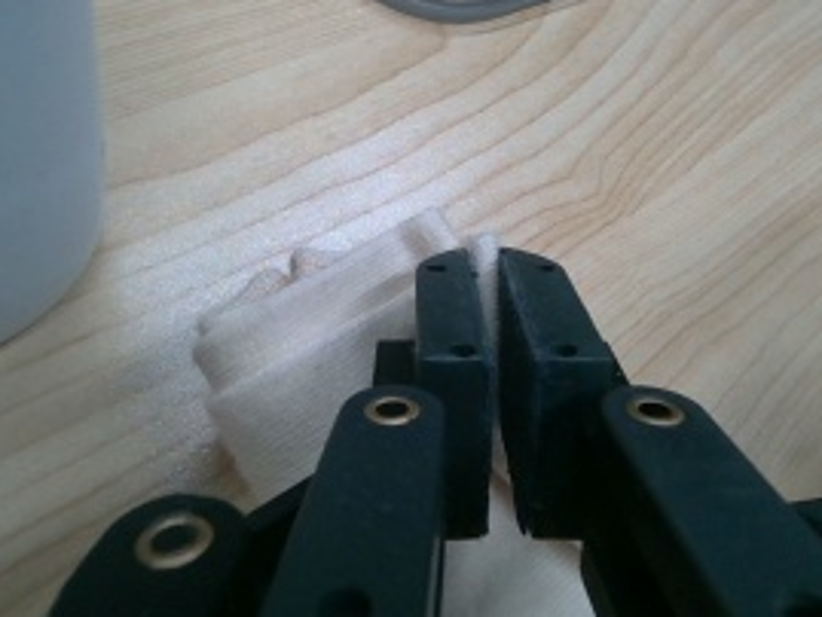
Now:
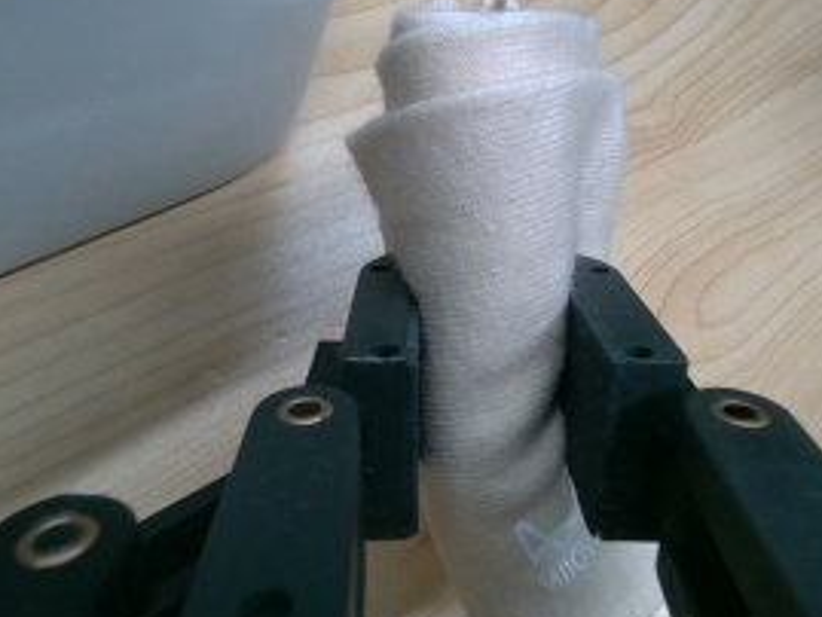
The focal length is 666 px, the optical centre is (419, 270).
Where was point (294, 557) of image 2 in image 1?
on the gripper
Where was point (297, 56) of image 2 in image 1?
[38, 191]
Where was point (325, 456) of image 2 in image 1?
on the gripper
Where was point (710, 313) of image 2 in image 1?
hidden
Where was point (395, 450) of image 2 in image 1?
on the gripper
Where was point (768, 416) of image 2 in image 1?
on the gripper
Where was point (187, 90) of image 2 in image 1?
out of view
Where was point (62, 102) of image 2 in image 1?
out of view
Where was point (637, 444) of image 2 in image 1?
on the gripper
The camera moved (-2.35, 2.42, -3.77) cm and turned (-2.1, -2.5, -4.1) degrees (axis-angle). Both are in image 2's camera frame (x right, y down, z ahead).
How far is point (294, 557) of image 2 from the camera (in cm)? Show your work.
In image 1: it moves with the camera, so can't triangulate
Depth ≈ 5.1 cm
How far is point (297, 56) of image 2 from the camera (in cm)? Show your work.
In image 1: (38, 191)
Lens distortion: small
Corrected for the turn = (38, 191) rotated by (2.1, 2.5, 4.1) degrees = (81, 143)
Shift in x = 81 - 297 = -216 px
Pixels from centre = 81 - 419 = -338 px
Depth = (focal length * move right - pixels from centre * move ahead) / shift = (666 * (-2.35) - (-338) * (-3.77)) / (-216) = (-1565.1 - 1274.26) / (-216) = -2839.36 / (-216) = 13.1 cm
